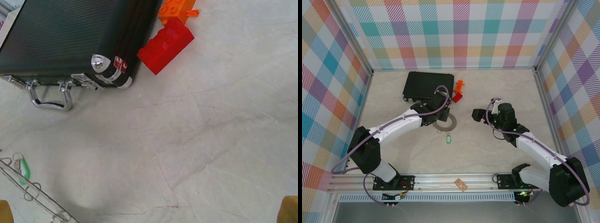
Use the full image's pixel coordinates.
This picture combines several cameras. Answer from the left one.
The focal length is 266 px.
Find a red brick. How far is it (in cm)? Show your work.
Position in the image: (164, 45)
Endpoints: (146, 65), (185, 25)
Span in pixels = sqrt((185 - 146)**2 + (65 - 25)**2) = 56 px
Physical span ~ 6.4 cm
Depth = focal length * physical span / span in pixels = 266 * 6.4 / 56 = 30.4 cm
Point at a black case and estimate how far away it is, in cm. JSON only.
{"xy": [82, 18], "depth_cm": 34.9}
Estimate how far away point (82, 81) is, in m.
0.343
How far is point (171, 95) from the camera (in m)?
0.298
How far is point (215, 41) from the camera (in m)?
0.293
